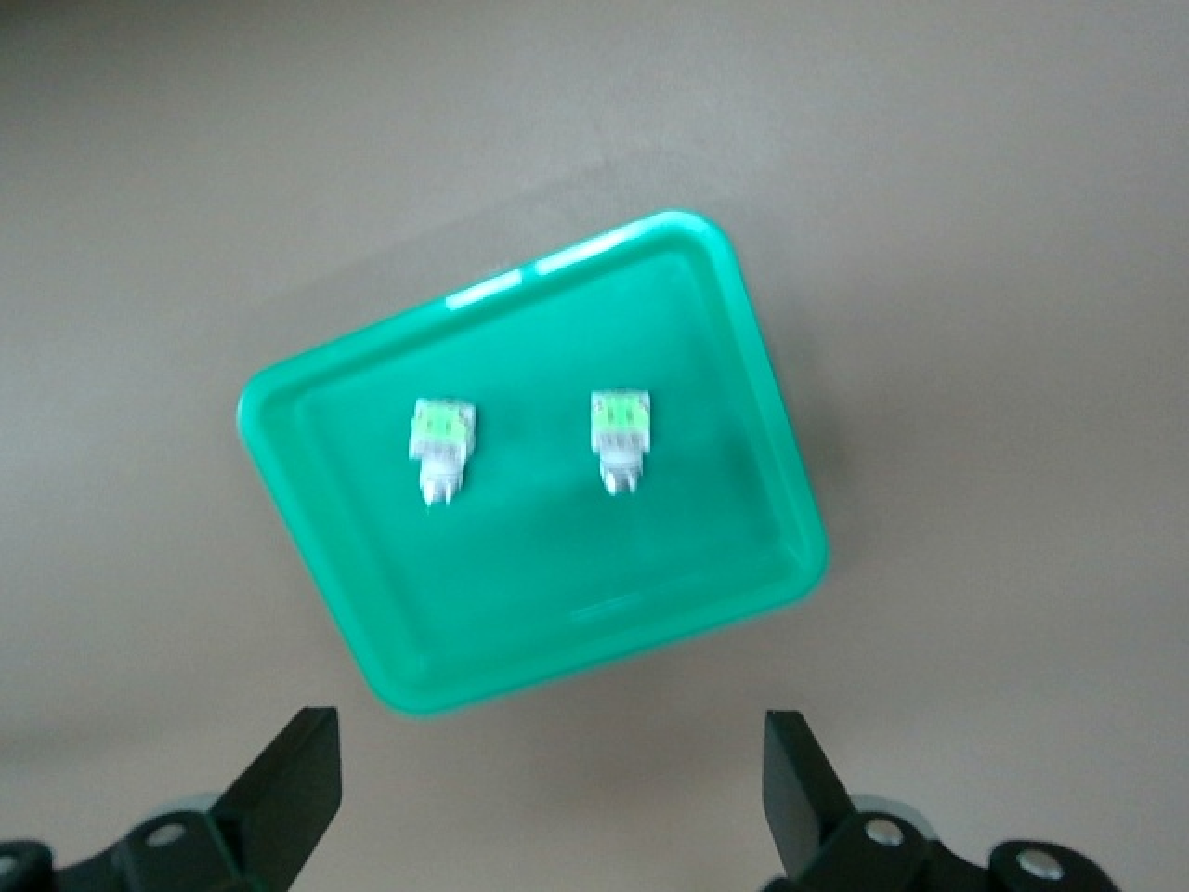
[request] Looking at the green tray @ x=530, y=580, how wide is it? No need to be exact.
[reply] 0.33 metres
